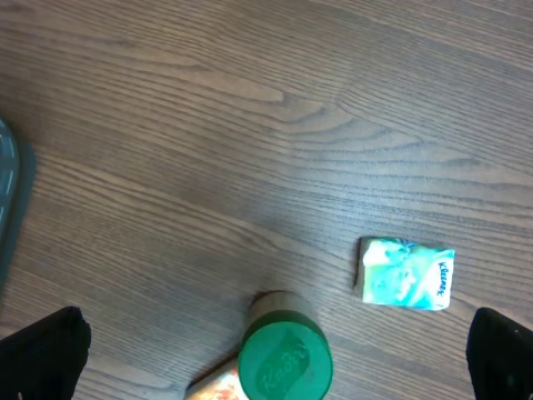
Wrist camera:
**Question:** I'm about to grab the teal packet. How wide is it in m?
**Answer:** 0.052 m.

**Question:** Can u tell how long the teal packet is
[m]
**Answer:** 0.075 m.

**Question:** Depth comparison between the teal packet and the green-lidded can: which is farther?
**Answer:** The teal packet.

